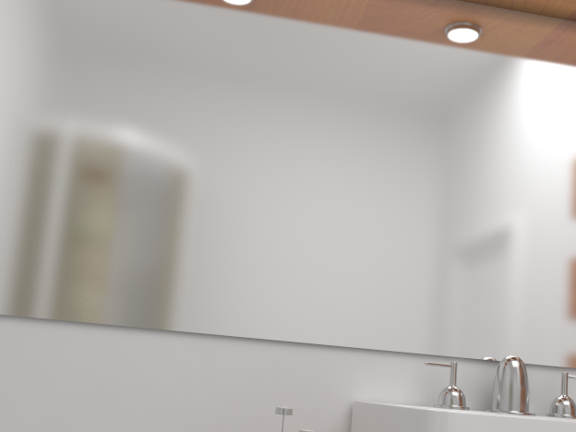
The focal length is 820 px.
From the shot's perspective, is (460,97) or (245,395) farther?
(460,97)

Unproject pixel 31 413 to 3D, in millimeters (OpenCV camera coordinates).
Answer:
(-535, 413, 1726)

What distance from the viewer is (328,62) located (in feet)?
6.46

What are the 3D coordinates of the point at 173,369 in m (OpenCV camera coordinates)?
(-0.25, 0.34, 1.79)

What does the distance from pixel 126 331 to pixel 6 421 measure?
299 mm

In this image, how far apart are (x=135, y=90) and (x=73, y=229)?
0.34 metres

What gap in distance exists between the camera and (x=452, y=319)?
1.89 metres

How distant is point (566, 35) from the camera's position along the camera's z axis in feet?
6.83

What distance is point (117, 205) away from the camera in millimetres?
1828

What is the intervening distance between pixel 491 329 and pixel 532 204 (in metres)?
0.33

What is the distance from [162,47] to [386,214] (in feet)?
2.11

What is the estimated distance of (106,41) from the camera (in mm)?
1896

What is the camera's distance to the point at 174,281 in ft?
5.95

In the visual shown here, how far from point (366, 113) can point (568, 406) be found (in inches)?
32.5

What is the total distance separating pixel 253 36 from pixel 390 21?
0.34 meters

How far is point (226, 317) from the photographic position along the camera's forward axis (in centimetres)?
182

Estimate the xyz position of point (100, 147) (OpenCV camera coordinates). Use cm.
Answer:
(-41, -15, 185)

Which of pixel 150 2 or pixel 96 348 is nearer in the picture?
pixel 96 348

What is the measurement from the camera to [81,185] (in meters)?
1.83

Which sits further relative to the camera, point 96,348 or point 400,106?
point 400,106

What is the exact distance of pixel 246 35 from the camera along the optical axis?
195cm
